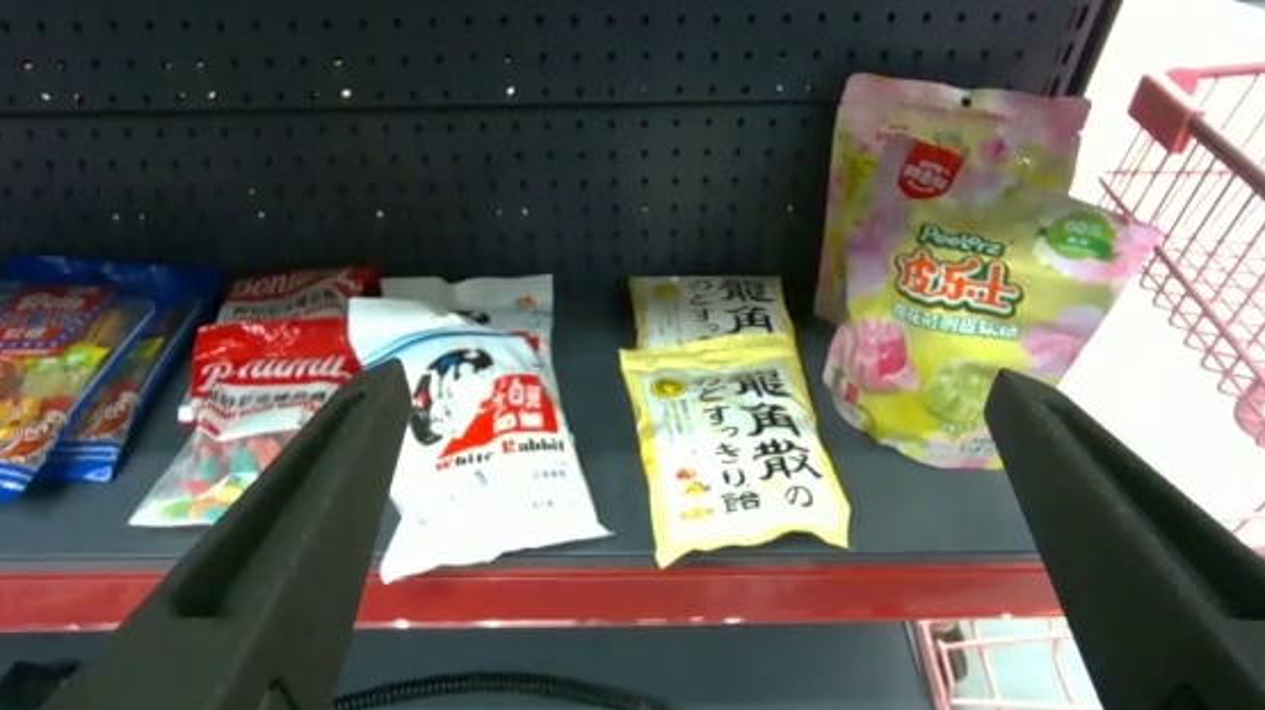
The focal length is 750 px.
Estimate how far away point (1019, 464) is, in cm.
12.3
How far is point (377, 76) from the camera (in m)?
0.505
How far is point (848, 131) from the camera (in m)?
0.505
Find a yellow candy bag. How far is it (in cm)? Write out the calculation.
Location: (736, 464)
Edge pixels: (644, 465), (815, 435)
Span in pixels = √((815 − 644)² + (465 − 435)²) = 174 px
Actual span ≈ 11.4 cm
Depth = focal length × actual span / span in pixels = 750 × 11.4 / 174 = 49.1 cm
